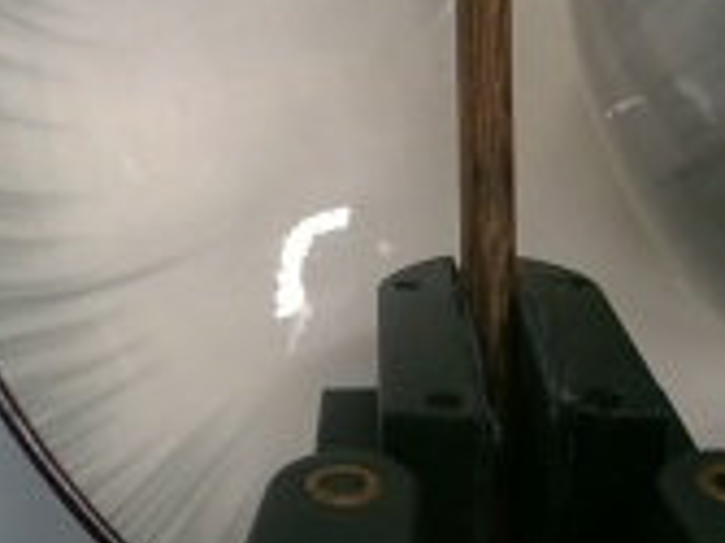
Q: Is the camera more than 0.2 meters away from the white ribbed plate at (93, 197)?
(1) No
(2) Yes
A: (1) No
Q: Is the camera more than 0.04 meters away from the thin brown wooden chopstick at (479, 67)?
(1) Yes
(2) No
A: (1) Yes
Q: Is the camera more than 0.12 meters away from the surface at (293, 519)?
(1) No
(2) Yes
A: (1) No
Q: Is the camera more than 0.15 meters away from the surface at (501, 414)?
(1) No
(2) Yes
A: (1) No
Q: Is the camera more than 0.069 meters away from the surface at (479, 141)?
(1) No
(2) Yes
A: (2) Yes
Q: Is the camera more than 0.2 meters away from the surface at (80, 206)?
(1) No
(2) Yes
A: (1) No
